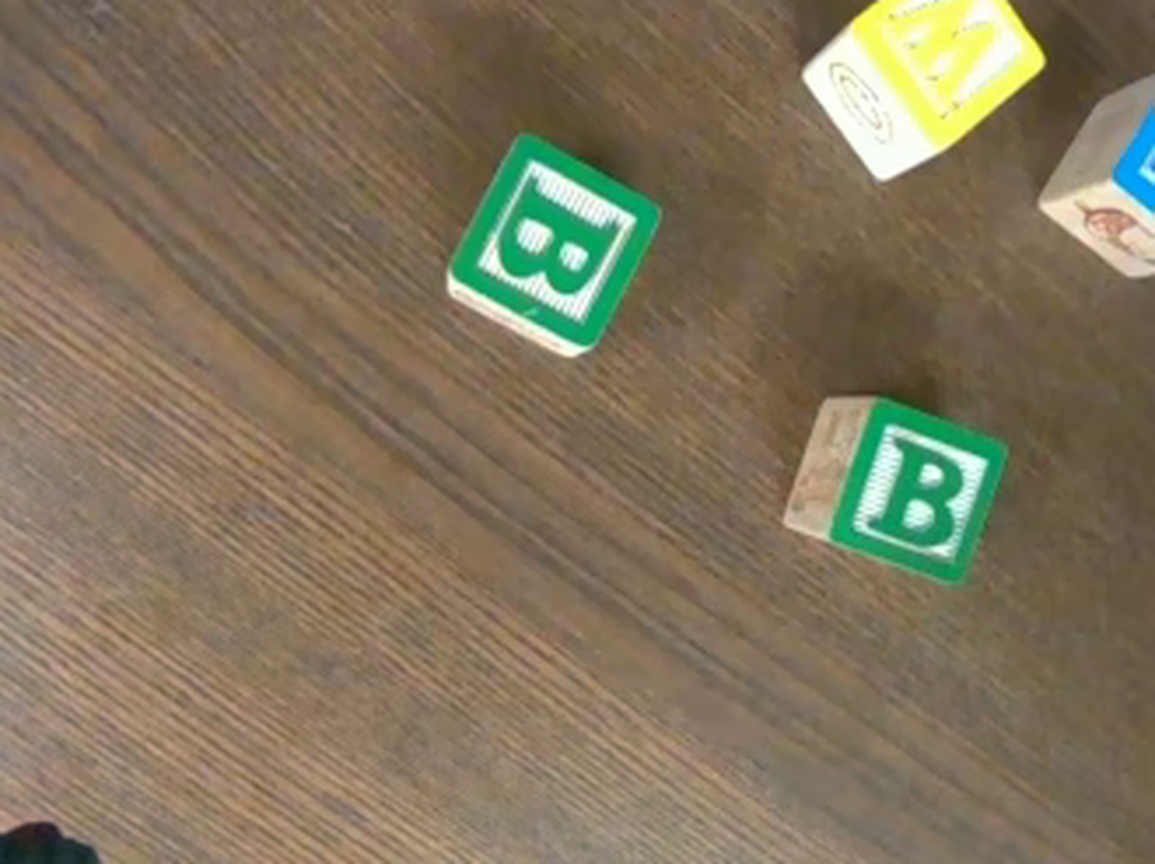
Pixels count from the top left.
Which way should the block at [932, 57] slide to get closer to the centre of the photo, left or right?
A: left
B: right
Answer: A
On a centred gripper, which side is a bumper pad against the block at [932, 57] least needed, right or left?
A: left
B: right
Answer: A
